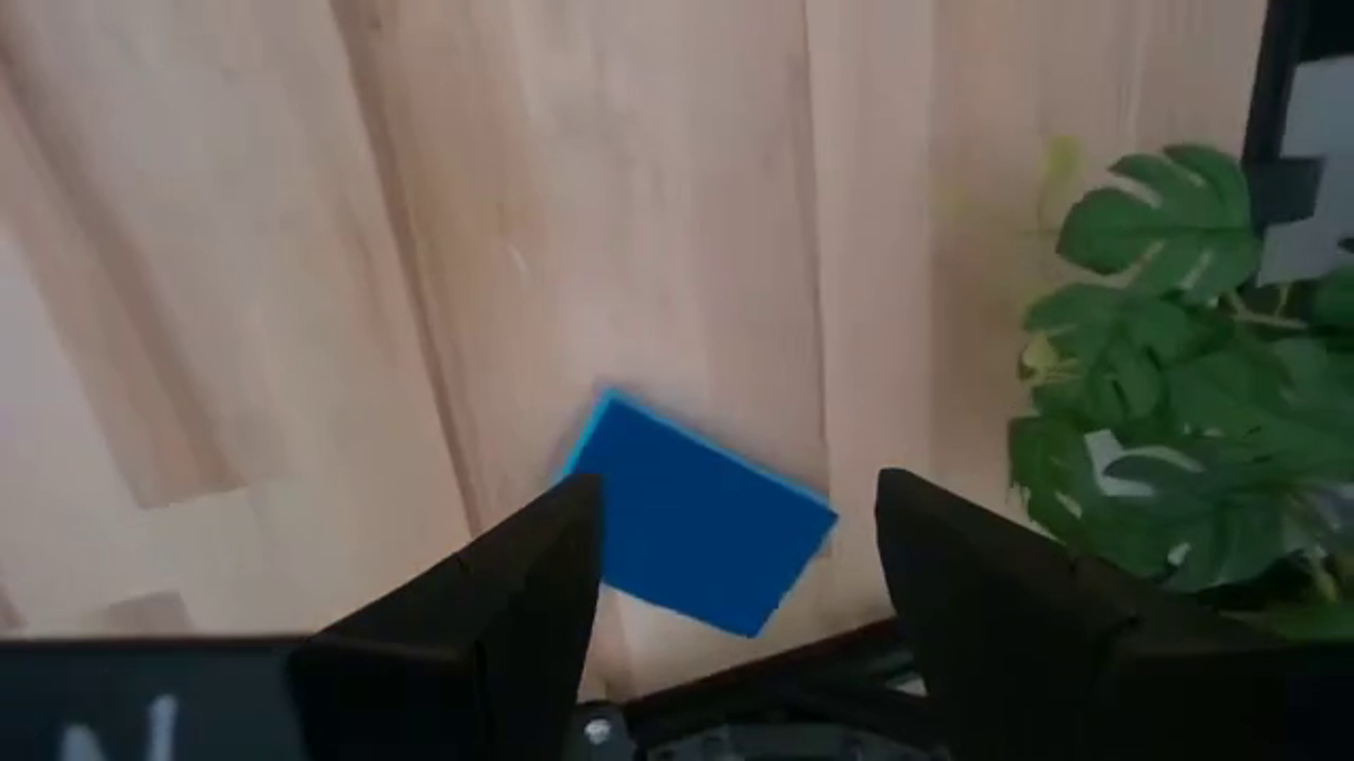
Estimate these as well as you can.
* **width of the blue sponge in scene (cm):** 6.4
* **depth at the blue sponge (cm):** 26.1
